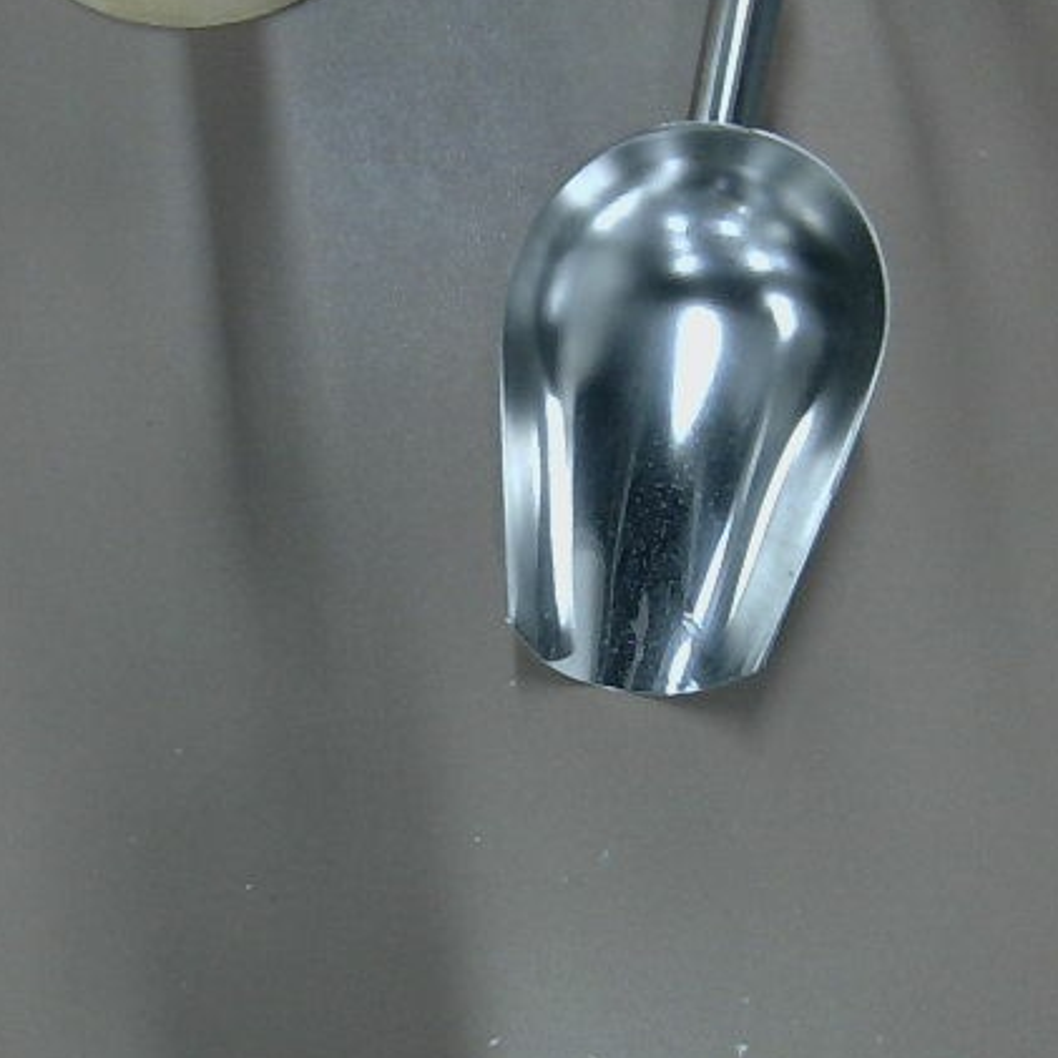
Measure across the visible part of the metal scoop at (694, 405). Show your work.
True size ≈ 15.4 cm
Edges: (694, 104), (694, 689)
Apparent size = 689 - 104 = 585 px
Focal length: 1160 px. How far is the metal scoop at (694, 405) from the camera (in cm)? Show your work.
Distance = focal length · true size / apparent size = 1160 · 15.4 / 585 = 30.5 cm
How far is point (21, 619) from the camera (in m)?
0.34
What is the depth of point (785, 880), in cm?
32.1
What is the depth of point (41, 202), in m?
0.35
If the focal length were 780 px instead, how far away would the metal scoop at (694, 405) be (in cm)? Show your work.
Distance = focal length · true size / apparent size = 780 · 15.4 / 585 = 20.5 cm
